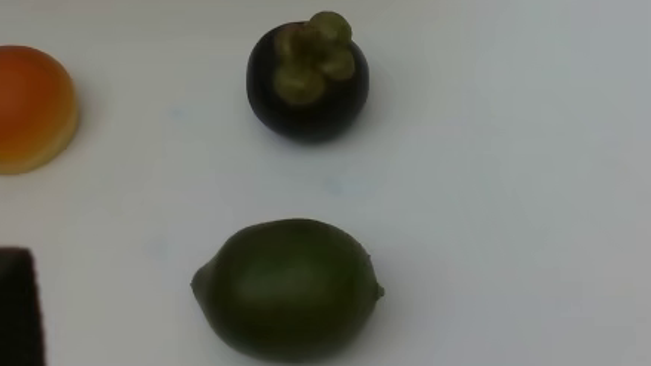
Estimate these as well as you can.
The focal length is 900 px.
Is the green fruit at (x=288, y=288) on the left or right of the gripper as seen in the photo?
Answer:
left
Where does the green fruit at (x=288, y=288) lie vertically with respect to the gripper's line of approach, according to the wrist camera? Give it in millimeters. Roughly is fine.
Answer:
151 millimetres down
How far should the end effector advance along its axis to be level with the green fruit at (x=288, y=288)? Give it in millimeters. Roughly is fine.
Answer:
199 millimetres
